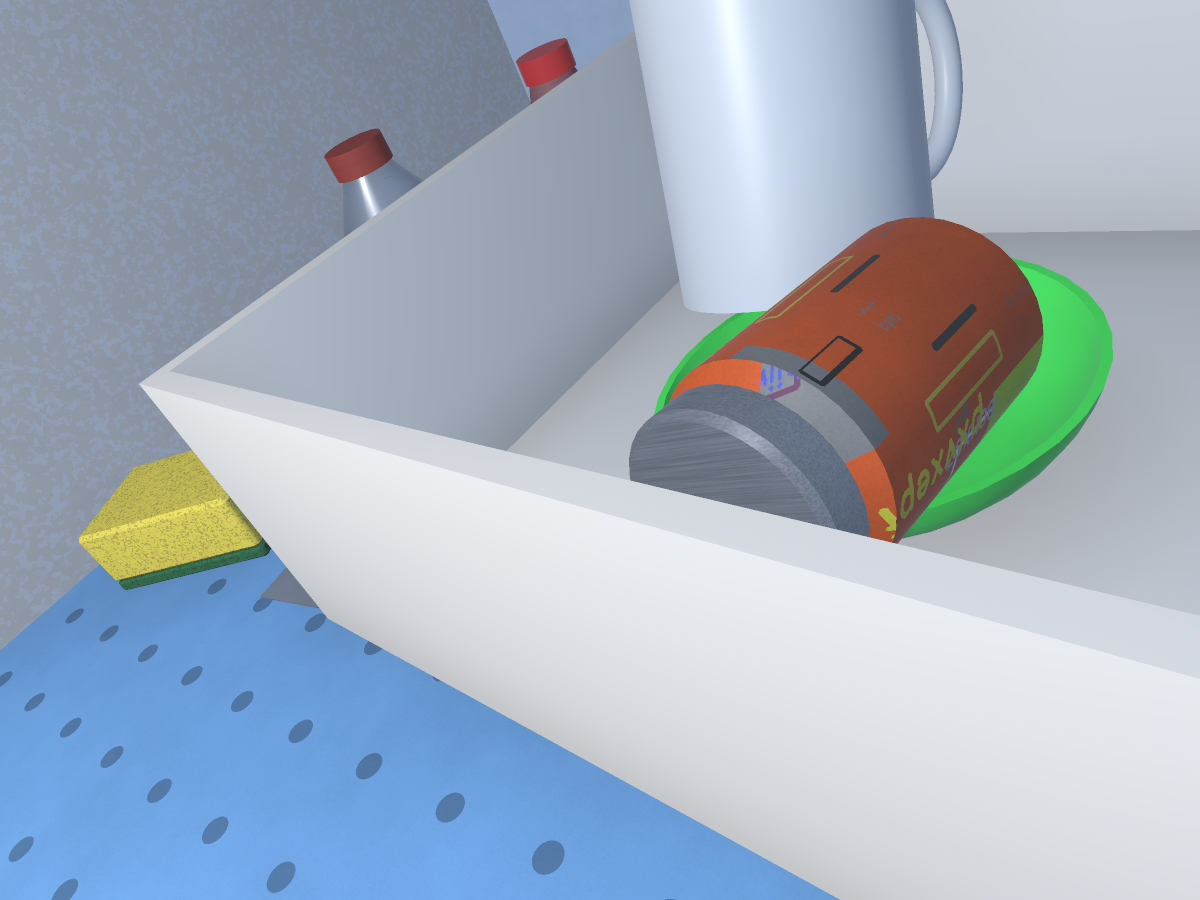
Operator: What's the range from the camera to the sponge at (170, 525)?
A) 26.2 centimeters
B) 66.7 centimeters
C) 41.8 centimeters
D) 16.4 centimeters
Robot: C
Operator: Can you estimate how far point (406, 176) is from the jar at (855, 384)?
A) 73.7 centimeters
B) 48.3 centimeters
C) 31.6 centimeters
Robot: C
Operator: Give the depth of the jar at (855, 384) relative to the camera.
A) 55.0 centimeters
B) 92.5 centimeters
C) 19.5 centimeters
D) 32.8 centimeters
Robot: C
Operator: Could you work out the distance between the sponge at (170, 525) and point (247, 313)?
A) 29.5 centimeters
B) 7.5 centimeters
C) 3.8 centimeters
D) 14.9 centimeters
Robot: D
